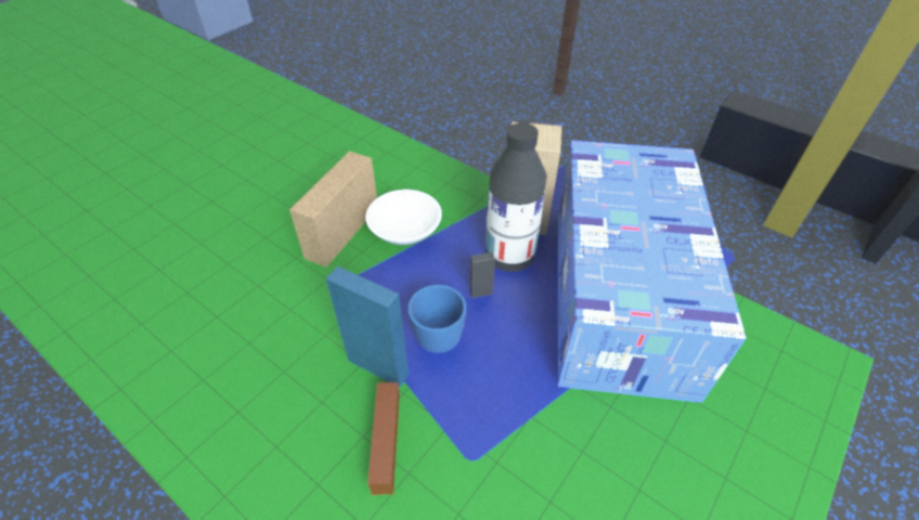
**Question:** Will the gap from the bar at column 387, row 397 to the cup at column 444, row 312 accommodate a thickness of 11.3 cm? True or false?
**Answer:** false

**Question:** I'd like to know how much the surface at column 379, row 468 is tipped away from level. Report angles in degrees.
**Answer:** ~0°

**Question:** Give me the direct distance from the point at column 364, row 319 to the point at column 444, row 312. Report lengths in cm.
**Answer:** ~12.8 cm

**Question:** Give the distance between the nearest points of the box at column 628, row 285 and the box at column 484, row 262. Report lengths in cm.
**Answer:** ~7.2 cm

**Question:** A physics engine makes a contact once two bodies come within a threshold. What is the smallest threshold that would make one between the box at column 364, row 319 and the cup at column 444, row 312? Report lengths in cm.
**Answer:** ~2.8 cm

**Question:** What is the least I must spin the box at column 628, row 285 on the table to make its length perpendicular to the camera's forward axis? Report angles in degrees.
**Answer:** ~83°

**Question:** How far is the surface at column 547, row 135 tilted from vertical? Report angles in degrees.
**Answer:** ~90°

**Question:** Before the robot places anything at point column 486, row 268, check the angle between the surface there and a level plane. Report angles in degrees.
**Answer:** ~90°

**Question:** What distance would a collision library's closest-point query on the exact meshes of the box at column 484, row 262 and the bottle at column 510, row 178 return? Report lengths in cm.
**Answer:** ~3.0 cm

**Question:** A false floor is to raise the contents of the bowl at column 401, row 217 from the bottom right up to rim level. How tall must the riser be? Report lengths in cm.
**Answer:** ~2.4 cm

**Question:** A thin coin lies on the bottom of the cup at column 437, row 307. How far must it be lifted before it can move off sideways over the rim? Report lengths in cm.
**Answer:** ~4.4 cm

